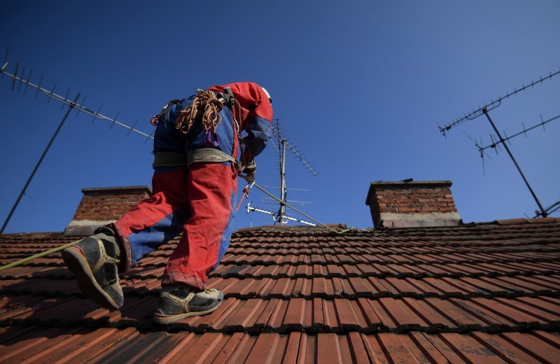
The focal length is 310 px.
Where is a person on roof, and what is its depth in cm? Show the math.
Location: (182, 201)
Edges: (119, 306), (251, 84)
Apparent size = √((251 - 119)² + (306 - 84)²) = 258 px
Real size ≈ 122.2 cm
Depth = focal length × real size / apparent size = 310 × 122.2 / 258 = 146.8 cm
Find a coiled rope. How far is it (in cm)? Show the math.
Location: (201, 112)
Edges: (177, 129), (218, 99)
Apparent size = √((218 - 177)² + (129 - 99)²) = 51 px
Real size ≈ 25.3 cm
Depth = focal length × real size / apparent size = 310 × 25.3 / 51 = 153.8 cm
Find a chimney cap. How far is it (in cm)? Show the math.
Location: (404, 184)
Edges: (367, 190), (452, 182)
Apparent size = √((452 - 367)² + (190 - 182)²) = 85 px
Real size ≈ 99.3 cm
Depth = focal length × real size / apparent size = 310 × 99.3 / 85 = 362.2 cm
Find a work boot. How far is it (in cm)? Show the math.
Location: (97, 267)
Edges: (89, 236), (108, 308)
Apparent size = √((108 - 89)² + (308 - 236)²) = 74 px
Real size ≈ 29.3 cm
Depth = focal length × real size / apparent size = 310 × 29.3 / 74 = 122.7 cm
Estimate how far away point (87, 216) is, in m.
3.81
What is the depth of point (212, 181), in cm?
144.1
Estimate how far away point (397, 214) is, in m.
3.39
